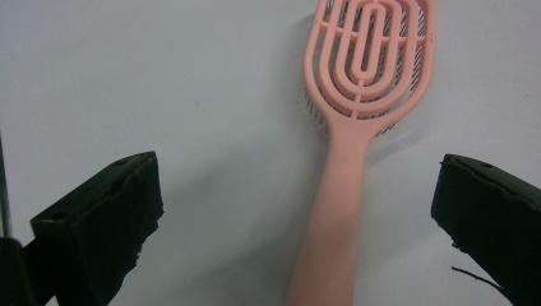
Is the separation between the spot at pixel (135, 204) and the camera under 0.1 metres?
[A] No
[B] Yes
B
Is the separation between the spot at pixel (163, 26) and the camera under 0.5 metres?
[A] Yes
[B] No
A
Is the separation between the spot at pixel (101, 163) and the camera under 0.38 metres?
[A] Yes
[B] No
A
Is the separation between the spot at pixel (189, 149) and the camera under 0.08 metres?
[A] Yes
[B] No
B
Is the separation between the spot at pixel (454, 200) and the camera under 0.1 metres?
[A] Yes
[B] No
A
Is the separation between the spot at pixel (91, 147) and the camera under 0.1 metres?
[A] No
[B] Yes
A
